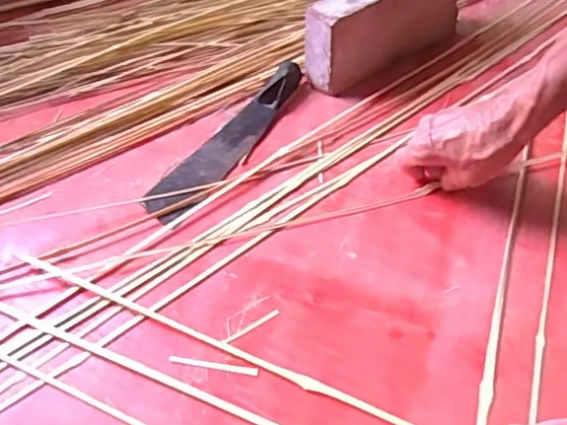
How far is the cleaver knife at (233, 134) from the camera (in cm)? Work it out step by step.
Edges: (154, 216), (301, 75)
Actual size across the view ≈ 23.6 cm
Size in the image = √((301 − 154)² + (216 − 75)²) = 204 px
Focal length ≈ 570 px
Depth = focal length × actual size ÷ size in the image = 570 × 23.6 ÷ 204 = 65.9 cm
